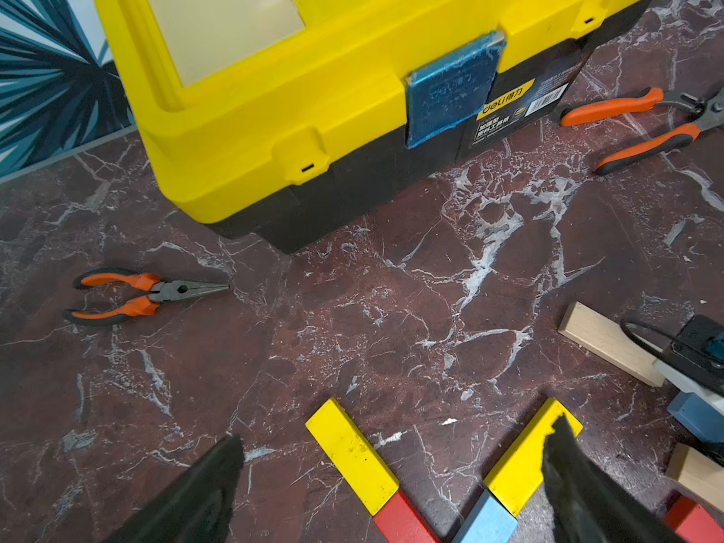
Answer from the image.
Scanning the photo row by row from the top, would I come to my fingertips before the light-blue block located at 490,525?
yes
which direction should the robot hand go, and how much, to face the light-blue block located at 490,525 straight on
right by 80 mm / down by 193 mm
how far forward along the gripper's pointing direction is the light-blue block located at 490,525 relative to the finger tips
73 mm
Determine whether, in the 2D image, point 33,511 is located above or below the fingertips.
below
